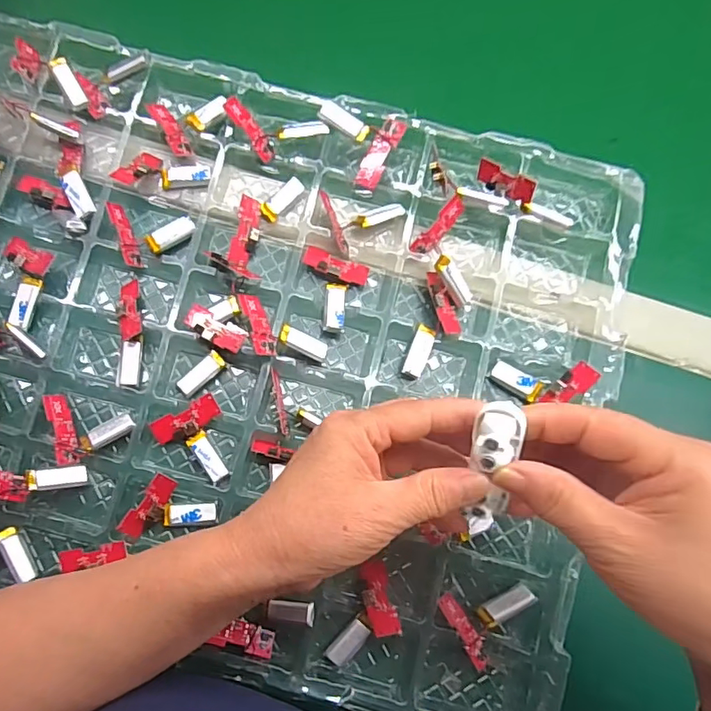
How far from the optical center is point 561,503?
0.228 meters

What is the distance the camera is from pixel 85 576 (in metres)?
0.231

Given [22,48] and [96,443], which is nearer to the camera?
[96,443]

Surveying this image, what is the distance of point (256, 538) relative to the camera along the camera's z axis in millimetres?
215

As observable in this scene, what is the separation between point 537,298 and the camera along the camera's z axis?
375 mm

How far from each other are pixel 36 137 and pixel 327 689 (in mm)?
400

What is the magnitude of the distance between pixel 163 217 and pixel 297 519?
0.241 m

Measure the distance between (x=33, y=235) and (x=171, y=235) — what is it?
90 mm

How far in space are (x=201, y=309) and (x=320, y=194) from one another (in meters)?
0.111

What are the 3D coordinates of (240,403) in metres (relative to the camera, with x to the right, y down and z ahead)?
(-0.076, 0.032, 0.326)

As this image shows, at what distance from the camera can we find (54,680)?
0.200 meters

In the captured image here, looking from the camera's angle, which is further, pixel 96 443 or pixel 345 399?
pixel 345 399

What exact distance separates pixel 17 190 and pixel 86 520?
0.732 feet

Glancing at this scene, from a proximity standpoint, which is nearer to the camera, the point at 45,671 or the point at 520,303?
the point at 45,671

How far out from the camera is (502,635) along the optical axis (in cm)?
31.3

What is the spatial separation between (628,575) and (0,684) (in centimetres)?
27.9

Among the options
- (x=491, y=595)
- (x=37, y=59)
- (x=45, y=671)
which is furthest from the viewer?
(x=37, y=59)

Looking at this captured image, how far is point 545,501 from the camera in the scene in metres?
0.230

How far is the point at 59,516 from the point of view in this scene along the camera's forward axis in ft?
0.915

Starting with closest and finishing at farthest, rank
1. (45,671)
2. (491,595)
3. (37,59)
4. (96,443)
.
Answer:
(45,671)
(96,443)
(491,595)
(37,59)

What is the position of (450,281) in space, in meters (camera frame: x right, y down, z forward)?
(0.056, -0.044, 0.358)

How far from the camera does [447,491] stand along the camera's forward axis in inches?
9.35

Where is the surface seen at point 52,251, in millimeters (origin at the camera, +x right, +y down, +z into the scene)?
(-203, -69, 329)
